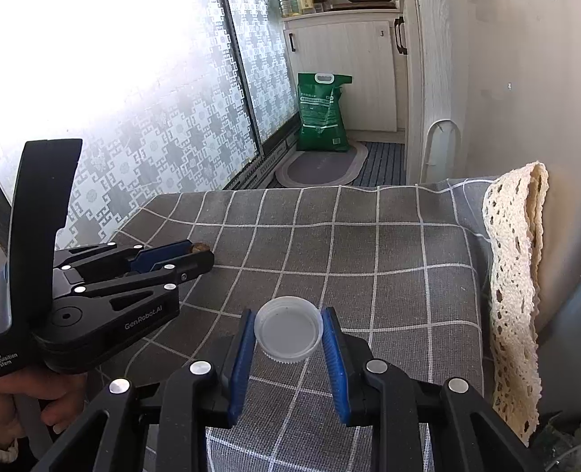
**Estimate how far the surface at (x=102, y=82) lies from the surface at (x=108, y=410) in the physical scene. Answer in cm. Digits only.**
65.5

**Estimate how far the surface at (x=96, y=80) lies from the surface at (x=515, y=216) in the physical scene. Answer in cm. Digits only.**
69.7

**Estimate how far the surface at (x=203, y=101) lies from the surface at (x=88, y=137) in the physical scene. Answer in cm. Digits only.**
42.5

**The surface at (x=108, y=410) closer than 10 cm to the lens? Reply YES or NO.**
YES.

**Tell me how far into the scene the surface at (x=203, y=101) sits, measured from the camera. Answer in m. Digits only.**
0.773

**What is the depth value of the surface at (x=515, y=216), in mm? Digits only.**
102

